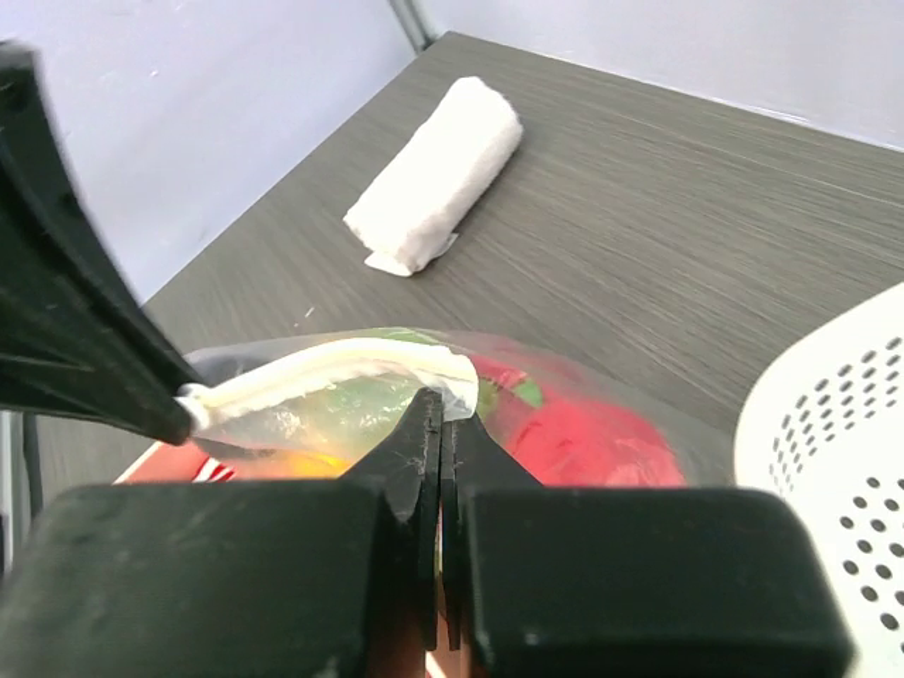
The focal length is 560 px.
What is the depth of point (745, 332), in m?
0.34
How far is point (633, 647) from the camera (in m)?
0.03
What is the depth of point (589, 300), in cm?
40.3
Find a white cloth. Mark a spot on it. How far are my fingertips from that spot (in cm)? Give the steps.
Where the fingertips would meet: at (443, 405), depth ≈ 14.9 cm
White cloth: at (406, 215), depth ≈ 46.4 cm
Ahead = object depth − fingertip depth = 46.4 − 14.9 = 31.5 cm
Right of the fingertips ≈ -3.7 cm
Down from the fingertips ≈ -12.1 cm
Total distance = √(ahead² + right² + down²) = √(31.5² + (-3.7)² + (-12.1)²) = 33.9 cm
